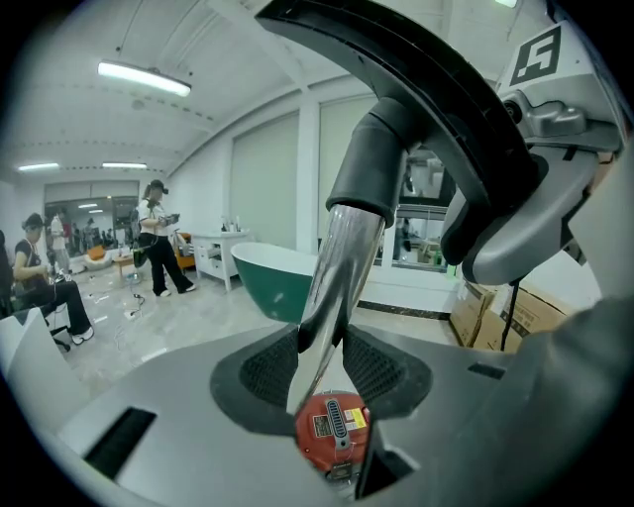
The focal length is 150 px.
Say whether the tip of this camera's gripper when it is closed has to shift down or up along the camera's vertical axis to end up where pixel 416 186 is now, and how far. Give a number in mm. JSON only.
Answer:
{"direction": "up", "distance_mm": 776}

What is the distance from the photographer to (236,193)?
2350mm

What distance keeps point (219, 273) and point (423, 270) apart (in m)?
2.58

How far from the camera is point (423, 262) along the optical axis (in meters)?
1.52

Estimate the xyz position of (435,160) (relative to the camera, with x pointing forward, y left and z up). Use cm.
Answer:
(127.7, -130.2, 101.6)

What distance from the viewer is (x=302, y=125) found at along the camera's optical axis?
1.54 meters

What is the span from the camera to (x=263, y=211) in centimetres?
215.6

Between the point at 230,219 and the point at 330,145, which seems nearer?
the point at 330,145

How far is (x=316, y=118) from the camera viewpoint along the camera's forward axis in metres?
1.54

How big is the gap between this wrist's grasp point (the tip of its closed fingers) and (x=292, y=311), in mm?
1257

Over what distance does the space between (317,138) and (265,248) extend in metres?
1.52

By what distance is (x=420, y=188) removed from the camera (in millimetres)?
1413

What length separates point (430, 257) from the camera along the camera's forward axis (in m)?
1.48

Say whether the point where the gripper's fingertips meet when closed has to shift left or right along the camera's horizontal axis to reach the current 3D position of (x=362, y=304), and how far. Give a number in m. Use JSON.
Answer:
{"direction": "right", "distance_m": 0.467}

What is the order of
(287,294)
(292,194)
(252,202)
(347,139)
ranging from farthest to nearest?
(252,202), (292,194), (347,139), (287,294)

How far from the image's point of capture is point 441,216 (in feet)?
4.44

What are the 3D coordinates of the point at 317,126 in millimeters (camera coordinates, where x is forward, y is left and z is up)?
(1578, 24, 1593)

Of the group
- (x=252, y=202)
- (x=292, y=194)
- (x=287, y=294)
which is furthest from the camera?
(x=252, y=202)

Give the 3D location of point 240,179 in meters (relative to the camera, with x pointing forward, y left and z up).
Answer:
(2.273, 1.371, 1.240)

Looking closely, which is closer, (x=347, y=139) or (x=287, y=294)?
(x=287, y=294)

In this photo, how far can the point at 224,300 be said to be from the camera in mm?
1570

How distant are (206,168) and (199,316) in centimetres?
290.4

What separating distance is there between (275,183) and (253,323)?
1.81 m

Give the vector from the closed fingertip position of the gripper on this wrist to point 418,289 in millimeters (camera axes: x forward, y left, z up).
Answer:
(1220, -995, -338)

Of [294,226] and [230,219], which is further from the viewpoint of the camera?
[230,219]

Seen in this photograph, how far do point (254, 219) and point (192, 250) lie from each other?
142.0cm

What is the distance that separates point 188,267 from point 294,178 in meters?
2.83
